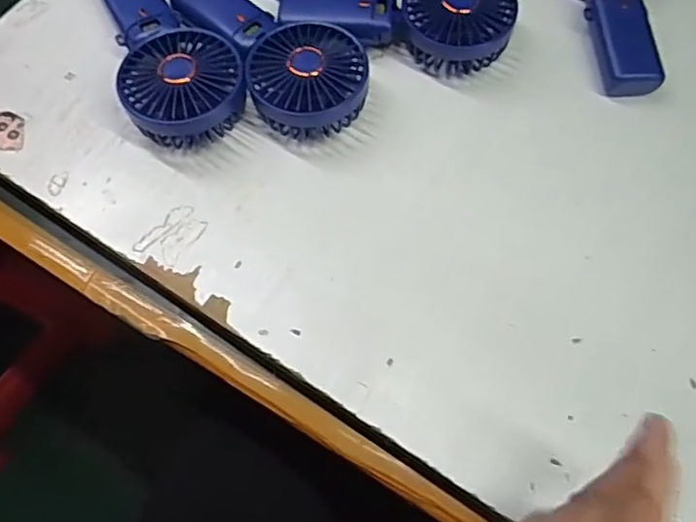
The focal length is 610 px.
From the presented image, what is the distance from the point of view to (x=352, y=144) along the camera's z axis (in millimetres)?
449

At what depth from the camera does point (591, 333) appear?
402 mm

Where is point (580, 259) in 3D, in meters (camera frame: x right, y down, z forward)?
(0.164, -0.002, 0.426)

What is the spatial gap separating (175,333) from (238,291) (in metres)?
0.06

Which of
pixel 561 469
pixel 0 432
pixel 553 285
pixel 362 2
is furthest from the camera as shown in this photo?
pixel 0 432

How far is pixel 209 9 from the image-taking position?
460 millimetres

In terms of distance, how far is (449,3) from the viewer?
0.45 metres

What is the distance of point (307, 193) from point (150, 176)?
0.381ft

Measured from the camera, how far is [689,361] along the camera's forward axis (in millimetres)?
400

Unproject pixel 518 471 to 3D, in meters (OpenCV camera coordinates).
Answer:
(0.103, 0.126, 0.372)

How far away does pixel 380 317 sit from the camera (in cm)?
39.8

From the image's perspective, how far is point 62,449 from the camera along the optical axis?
3.576ft

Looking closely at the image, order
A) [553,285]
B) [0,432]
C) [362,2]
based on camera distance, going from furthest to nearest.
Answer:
[0,432] → [362,2] → [553,285]

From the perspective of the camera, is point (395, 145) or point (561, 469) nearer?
point (561, 469)

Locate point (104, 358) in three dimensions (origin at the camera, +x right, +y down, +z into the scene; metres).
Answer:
(-0.423, 0.167, 1.075)

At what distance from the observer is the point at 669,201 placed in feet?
1.47

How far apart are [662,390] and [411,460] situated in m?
0.17

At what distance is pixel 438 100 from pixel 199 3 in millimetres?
202

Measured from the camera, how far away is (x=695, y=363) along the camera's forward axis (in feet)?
1.31

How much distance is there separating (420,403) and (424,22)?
0.28 m

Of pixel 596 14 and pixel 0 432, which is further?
pixel 0 432

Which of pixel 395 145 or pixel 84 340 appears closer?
pixel 395 145

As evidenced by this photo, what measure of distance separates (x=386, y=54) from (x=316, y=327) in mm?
234
